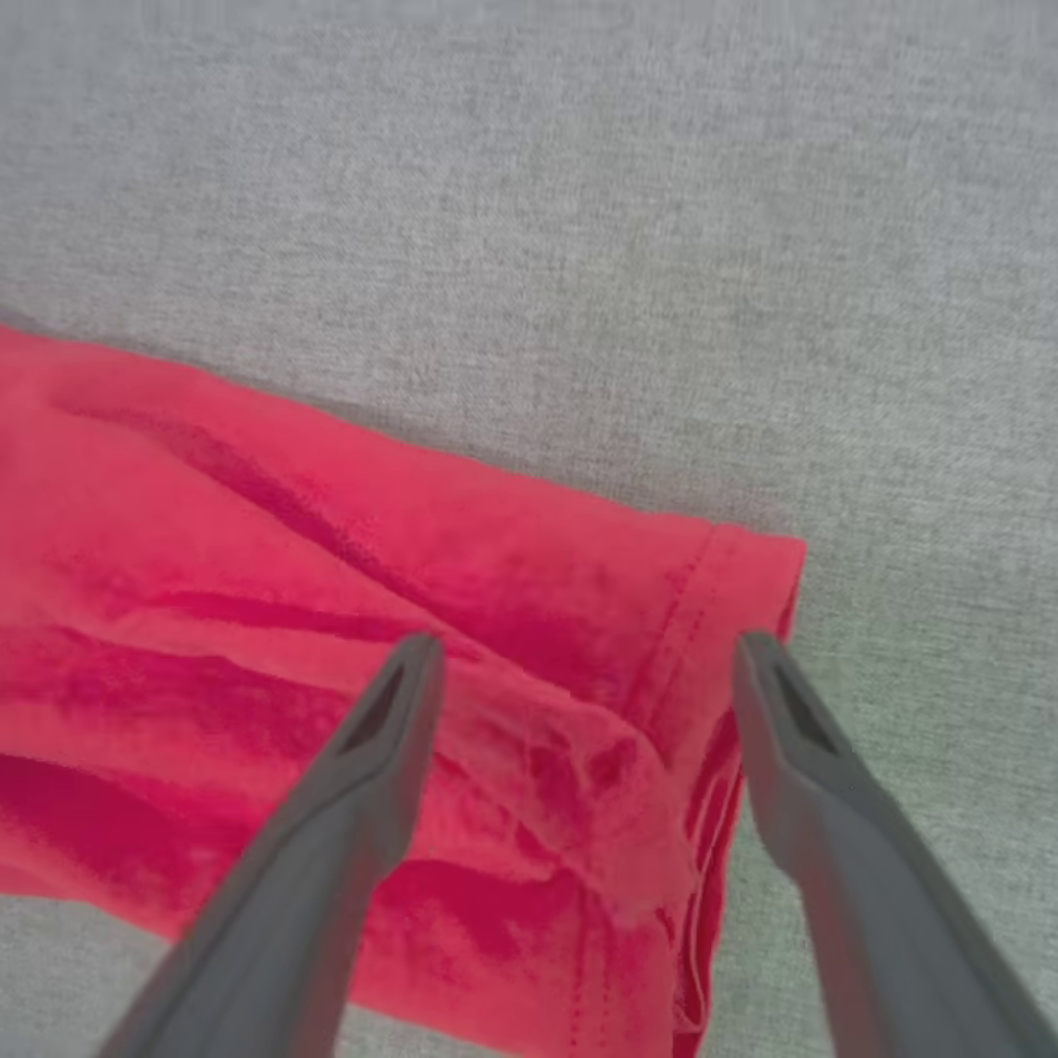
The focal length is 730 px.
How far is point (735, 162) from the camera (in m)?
0.159
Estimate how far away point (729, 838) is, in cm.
14.1
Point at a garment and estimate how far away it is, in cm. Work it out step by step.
Position in the image: (72, 588)
Opposite edges: (96, 906), (235, 385)
Size in pixels = √((235 − 96)² + (906 − 385)²) = 539 px
Actual size ≈ 11.0 cm
Distance from the camera = focal length × actual size / size in pixels = 730 × 11.0 / 539 = 14.9 cm
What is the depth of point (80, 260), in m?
0.175
